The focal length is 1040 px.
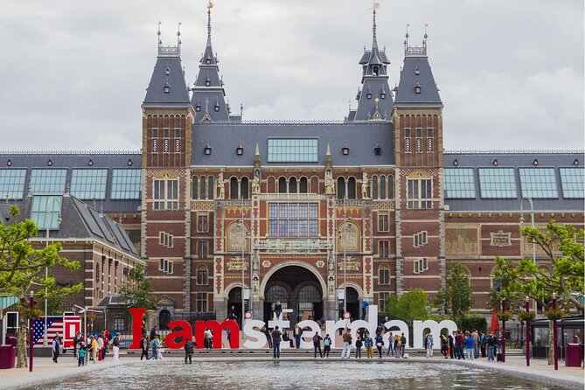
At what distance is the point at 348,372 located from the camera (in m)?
43.5

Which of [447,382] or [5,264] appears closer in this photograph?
[447,382]

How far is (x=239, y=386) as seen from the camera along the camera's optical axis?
113 feet

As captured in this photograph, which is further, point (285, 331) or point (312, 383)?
point (285, 331)

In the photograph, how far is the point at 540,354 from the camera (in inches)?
2143

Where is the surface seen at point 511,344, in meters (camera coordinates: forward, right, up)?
(73.88, 15.50, -10.57)

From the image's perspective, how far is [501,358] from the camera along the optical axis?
5278 centimetres

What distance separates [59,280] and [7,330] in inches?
363

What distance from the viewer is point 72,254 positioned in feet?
250

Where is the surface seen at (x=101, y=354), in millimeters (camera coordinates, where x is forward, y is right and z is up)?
(55094, -10082, -8441)

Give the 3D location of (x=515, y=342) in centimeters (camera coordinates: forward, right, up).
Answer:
(7700, 1648, -1089)

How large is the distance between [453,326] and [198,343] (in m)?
15.8

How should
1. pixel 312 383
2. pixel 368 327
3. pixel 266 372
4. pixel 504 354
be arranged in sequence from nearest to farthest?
pixel 312 383
pixel 266 372
pixel 504 354
pixel 368 327

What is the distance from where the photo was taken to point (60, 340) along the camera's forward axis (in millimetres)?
57062

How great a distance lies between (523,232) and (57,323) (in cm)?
2782

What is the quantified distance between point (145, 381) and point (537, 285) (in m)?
19.1

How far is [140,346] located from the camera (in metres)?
64.7

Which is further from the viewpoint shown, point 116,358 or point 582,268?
point 116,358

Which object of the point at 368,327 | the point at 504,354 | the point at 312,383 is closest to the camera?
the point at 312,383

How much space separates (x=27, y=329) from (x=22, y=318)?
483 inches

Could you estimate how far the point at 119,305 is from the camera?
77.9 metres

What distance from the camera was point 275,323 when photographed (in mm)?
64438

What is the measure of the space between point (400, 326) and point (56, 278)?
27720 millimetres
